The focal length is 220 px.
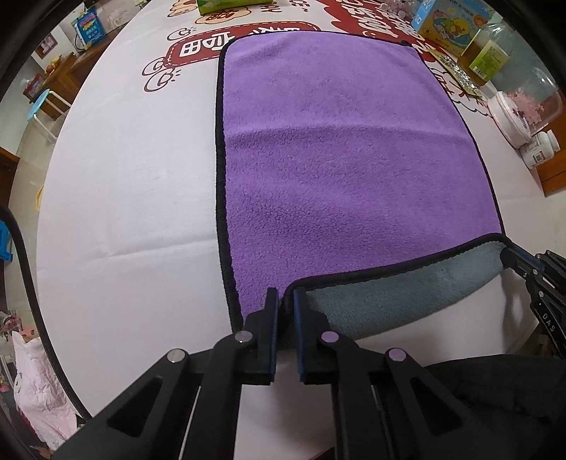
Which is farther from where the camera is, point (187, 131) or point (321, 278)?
point (187, 131)

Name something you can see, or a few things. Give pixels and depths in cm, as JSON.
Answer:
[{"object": "purple towel", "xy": [347, 142], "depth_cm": 15.8}, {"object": "grey underside", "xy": [389, 301], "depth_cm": 13.7}]

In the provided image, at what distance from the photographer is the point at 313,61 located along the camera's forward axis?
0.570ft

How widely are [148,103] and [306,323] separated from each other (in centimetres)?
25.1

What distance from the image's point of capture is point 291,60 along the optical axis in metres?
0.173

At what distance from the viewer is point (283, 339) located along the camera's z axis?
0.416ft

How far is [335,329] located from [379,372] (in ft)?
0.239

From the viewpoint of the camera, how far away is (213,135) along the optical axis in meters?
0.161

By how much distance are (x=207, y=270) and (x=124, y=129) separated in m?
0.178

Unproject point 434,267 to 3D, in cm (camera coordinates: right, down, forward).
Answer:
(12.1, 2.2, 14.2)

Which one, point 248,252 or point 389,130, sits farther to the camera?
point 389,130

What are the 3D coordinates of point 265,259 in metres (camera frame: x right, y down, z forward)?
(-0.011, 0.013, 0.142)

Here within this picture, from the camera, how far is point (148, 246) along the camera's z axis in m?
0.146

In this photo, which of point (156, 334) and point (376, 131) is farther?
point (376, 131)

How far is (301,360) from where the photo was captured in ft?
0.233

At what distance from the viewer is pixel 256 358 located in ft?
0.233

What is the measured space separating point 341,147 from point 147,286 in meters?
0.185

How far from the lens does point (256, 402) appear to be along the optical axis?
131mm
